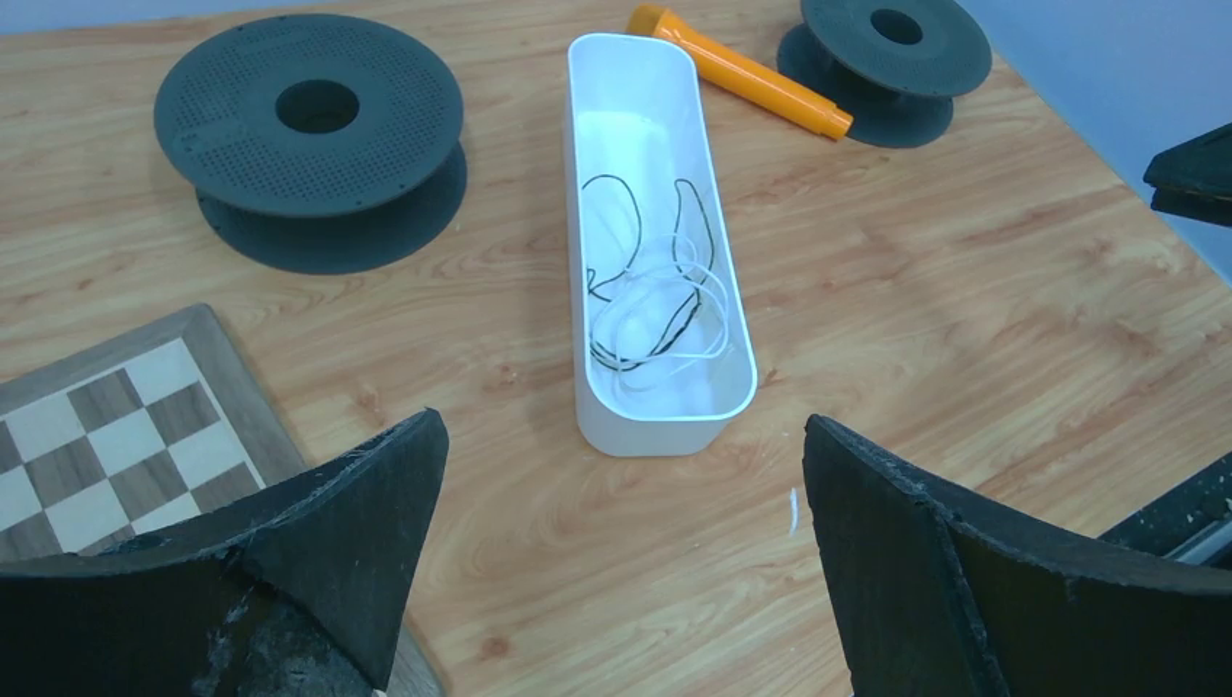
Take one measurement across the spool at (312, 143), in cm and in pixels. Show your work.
Real size ≈ 18.6 cm
Opposite edges: (160, 143), (458, 143)
Size in the image = 458 − 160 = 298 px
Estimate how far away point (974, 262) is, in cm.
56.8
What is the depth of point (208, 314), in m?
0.393
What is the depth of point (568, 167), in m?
0.461
